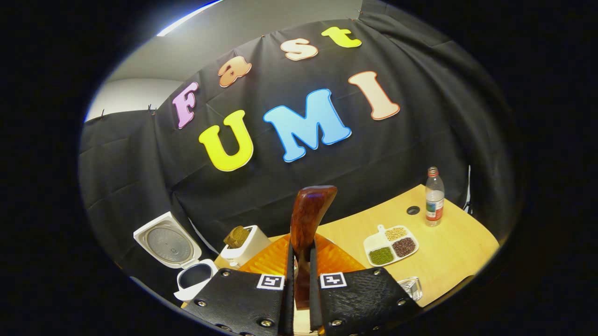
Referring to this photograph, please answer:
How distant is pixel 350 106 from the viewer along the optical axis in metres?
0.626

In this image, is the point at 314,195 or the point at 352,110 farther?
the point at 352,110

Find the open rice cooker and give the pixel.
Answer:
(180,254)

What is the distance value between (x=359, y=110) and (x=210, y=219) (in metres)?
1.140

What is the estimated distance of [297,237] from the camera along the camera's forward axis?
0.331 feet

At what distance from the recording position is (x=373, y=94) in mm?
585

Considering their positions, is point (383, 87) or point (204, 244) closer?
point (383, 87)

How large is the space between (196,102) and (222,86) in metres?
0.210

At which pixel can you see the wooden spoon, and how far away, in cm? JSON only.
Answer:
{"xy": [308, 220], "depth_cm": 9.5}

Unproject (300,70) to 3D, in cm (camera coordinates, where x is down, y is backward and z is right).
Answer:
(-58.0, -61.6, 0.1)

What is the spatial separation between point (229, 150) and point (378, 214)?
80.5 centimetres

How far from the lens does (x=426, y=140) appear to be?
0.561 m

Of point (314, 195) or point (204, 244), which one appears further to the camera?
point (204, 244)

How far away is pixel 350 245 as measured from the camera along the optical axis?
455mm

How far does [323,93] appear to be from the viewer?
0.632 metres

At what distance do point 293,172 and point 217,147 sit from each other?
0.443 metres

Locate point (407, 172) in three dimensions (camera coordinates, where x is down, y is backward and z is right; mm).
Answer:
(18, -640, 557)

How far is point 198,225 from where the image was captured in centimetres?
85.6

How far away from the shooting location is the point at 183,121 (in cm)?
70.8
